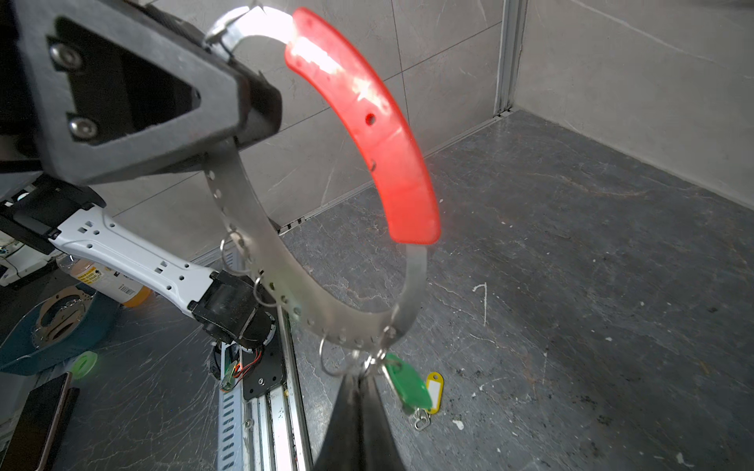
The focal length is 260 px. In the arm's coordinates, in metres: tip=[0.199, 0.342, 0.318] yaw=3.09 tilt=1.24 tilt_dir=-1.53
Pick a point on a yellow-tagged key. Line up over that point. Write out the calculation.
Yellow-tagged key: at (436, 381)
Where the gripper would land: (424, 467)
Offset right in the image ≈ 0.031 m
Offset up in the image ≈ 0.084 m
Image right, in the arm's axes = (cos(yaw), sin(yaw)) = (cos(3.09), sin(3.09)) = (-0.999, 0.052)
Image up, in the arm's axes = (-sin(yaw), cos(yaw)) = (-0.052, -0.999)
Move = offset right · image right + offset up · image up = 0.031 · (-0.999, 0.052) + 0.084 · (-0.052, -0.999) = (-0.035, -0.082) m
Goal = tip + move = (0.199, 0.342) + (-0.035, -0.082) = (0.164, 0.260) m
Length of the move = √((-0.035)² + (-0.082)²) = 0.089 m
Lined up already (within 0.02 m)? 0.089 ≥ 0.02, so no
